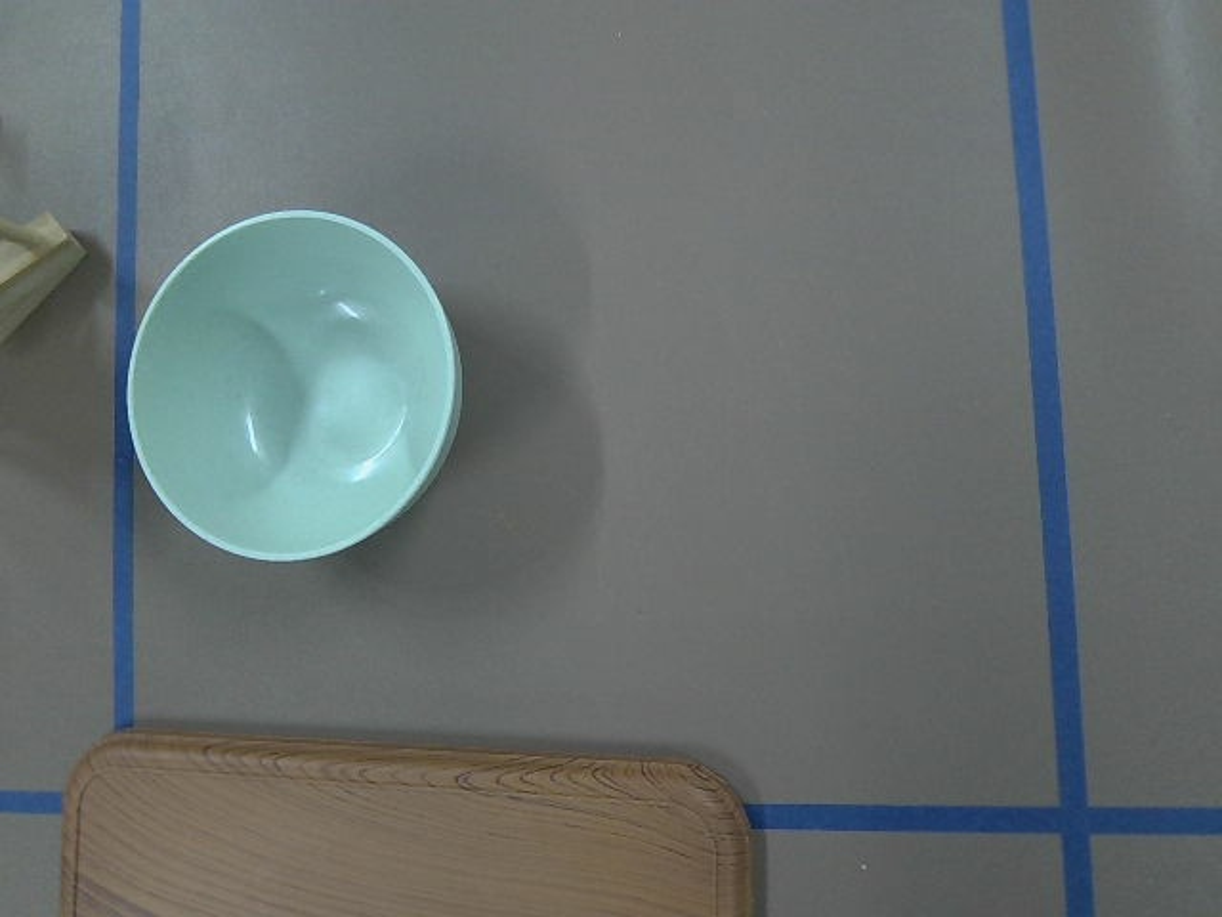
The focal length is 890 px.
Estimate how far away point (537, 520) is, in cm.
37.6
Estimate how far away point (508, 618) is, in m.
0.375
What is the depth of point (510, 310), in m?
0.385
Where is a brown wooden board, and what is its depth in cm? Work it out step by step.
Location: (201, 826)
Endpoints: (65, 824), (745, 824)
Apparent span = 745 - 65 = 680 px
Actual span: about 29.4 cm
Distance = focal length * actual span / apparent span = 890 * 29.4 / 680 = 38.5 cm
